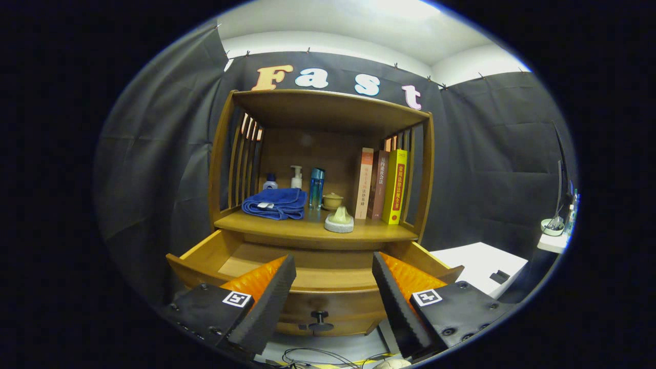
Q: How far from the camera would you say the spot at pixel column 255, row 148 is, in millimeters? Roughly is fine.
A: Approx. 593 mm
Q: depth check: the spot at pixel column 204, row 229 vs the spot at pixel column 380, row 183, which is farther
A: The spot at pixel column 204, row 229
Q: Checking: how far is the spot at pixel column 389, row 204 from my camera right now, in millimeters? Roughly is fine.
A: Approx. 540 mm
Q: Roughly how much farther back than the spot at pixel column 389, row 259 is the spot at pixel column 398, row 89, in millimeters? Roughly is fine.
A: Approx. 912 mm
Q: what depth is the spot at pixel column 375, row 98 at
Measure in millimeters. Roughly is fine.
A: Approx. 1007 mm
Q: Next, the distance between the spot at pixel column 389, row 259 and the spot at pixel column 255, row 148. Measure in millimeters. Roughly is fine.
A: Approx. 640 mm
